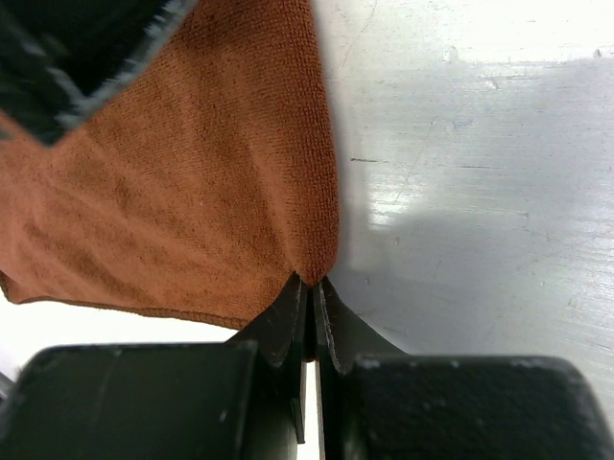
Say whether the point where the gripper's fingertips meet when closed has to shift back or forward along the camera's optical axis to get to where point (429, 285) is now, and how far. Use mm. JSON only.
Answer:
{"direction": "back", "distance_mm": 20}

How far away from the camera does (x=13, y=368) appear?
1.351ft

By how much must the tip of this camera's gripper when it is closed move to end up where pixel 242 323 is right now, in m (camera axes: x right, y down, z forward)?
(-0.033, 0.024, 0.030)

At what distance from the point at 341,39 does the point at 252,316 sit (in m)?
0.12

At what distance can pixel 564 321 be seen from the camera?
110mm

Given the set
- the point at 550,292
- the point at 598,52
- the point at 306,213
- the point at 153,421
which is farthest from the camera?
the point at 306,213

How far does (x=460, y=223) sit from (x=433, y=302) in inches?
1.17

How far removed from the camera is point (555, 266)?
10.7 cm

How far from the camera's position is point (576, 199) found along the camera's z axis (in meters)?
0.10

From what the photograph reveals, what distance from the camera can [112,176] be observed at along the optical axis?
19.0 cm

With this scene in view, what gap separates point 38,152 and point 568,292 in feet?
0.86

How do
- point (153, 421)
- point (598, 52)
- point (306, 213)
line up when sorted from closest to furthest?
point (153, 421) → point (598, 52) → point (306, 213)

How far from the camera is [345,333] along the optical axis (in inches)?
3.43

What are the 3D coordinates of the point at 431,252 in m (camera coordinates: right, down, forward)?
(0.039, 0.005, 0.125)

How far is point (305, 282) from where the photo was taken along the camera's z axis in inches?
5.24

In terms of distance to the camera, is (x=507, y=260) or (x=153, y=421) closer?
(x=153, y=421)

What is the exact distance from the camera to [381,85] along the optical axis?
0.12m

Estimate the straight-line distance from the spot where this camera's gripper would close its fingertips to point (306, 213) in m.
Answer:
0.03

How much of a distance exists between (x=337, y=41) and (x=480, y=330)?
0.10 meters

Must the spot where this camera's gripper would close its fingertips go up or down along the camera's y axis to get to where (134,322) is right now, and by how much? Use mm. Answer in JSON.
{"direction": "down", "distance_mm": 39}

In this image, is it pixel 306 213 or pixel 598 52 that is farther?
pixel 306 213

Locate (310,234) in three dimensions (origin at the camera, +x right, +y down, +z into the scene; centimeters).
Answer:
(-0.2, -0.1, 13.7)

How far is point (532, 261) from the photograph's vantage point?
0.11m

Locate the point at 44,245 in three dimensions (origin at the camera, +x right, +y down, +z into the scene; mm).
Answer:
(-180, 6, 248)

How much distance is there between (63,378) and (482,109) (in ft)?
0.36

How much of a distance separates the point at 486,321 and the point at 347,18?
0.11 m
